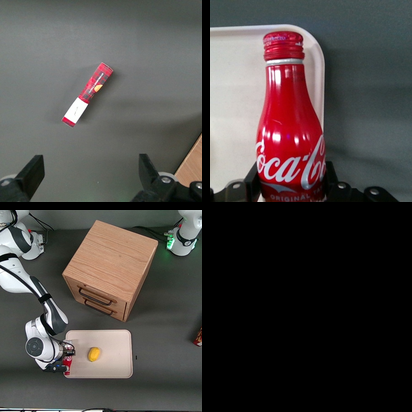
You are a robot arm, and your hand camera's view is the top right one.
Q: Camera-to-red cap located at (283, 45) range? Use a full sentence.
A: The red cap located at (283, 45) has a depth from the camera of 4.3 inches.
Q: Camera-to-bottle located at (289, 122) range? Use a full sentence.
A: The bottle located at (289, 122) has a depth from the camera of 4.4 inches.
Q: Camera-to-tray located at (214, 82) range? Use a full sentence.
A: The tray located at (214, 82) has a depth from the camera of 7.1 inches.
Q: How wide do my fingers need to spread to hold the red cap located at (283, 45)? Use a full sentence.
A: The real width of the red cap located at (283, 45) is roughly 0.7 inches.
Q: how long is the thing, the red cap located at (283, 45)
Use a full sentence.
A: In the real world, the longest dimension of the red cap located at (283, 45) is about 1.0 inches.
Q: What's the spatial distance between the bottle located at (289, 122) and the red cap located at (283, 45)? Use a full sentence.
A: The distance from the bottle located at (289, 122) to the red cap located at (283, 45) is 1.9 inches.
